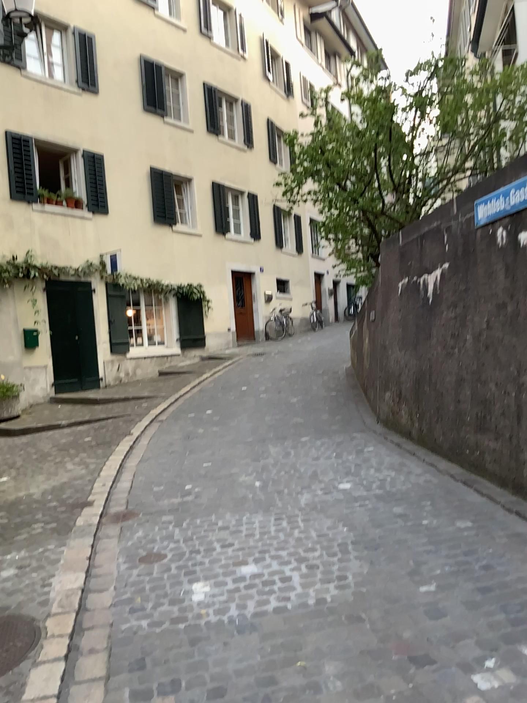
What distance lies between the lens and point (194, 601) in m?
2.99

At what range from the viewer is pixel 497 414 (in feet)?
14.2

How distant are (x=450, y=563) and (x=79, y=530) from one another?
8.26 feet

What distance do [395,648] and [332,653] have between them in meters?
0.26

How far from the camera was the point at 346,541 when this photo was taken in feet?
11.7

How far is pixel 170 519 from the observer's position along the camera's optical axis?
4.25 m

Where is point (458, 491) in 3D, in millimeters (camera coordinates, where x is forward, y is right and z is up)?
(4246, 1406, -1030)

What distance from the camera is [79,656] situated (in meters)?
2.59

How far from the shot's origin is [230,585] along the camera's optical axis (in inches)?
123

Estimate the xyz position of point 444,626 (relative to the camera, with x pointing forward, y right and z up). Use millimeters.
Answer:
(2543, 782, -1201)

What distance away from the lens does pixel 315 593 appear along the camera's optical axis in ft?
9.67

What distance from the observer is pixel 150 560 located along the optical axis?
356cm

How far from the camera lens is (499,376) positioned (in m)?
4.32

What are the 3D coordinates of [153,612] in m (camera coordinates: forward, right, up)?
(2.92, -0.55, -1.31)
